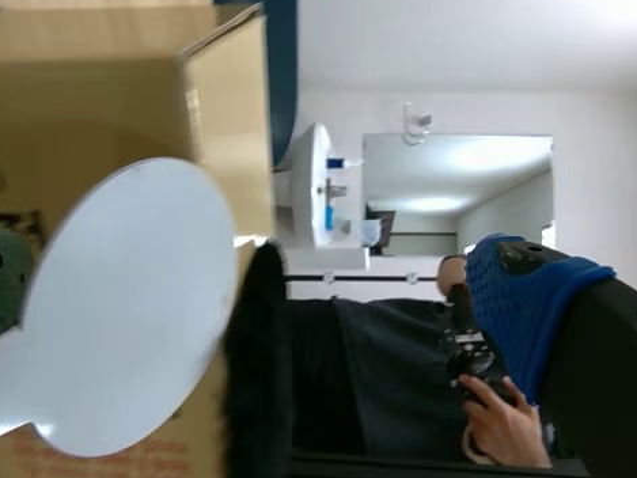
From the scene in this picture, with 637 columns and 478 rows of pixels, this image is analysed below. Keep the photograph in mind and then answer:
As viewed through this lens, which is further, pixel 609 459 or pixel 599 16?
pixel 599 16

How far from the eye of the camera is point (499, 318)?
10.1 centimetres

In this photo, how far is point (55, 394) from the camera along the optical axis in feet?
0.310

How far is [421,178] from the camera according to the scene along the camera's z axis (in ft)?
9.545

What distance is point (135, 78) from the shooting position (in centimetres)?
12.1

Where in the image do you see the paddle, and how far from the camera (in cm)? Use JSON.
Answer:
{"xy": [122, 310], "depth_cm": 10.9}

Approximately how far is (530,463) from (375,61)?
1.976 metres

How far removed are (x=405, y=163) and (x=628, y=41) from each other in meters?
1.114

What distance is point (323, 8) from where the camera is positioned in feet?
6.617

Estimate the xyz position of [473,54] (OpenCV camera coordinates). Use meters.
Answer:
(0.670, -0.798, 2.318)

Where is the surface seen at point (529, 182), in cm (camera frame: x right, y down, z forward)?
(110.0, -29.5, 281.1)

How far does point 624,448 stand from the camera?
0.075 m

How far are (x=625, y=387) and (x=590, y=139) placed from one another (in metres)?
2.918

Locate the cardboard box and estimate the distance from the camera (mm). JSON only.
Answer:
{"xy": [63, 93], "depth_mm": 124}

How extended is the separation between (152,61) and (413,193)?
115.54 inches

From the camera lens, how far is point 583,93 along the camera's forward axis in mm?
2649

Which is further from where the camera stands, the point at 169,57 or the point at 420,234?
the point at 420,234

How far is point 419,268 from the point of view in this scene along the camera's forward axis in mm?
2690

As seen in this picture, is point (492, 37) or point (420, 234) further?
point (420, 234)
